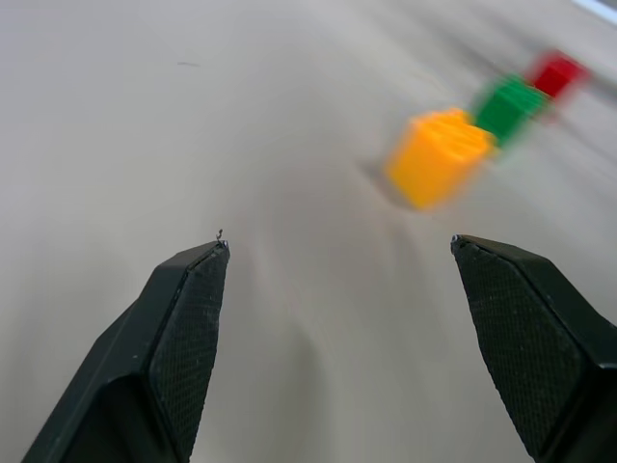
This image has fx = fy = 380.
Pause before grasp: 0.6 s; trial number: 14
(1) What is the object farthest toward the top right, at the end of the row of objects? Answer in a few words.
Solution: A red block
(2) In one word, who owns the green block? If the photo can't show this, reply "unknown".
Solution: Unknown
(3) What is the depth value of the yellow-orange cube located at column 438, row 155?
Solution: 17.9 cm
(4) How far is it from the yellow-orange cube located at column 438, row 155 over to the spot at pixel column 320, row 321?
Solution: 9.5 cm
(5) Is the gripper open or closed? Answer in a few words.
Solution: It is open.
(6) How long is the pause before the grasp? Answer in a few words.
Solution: 0.6 s
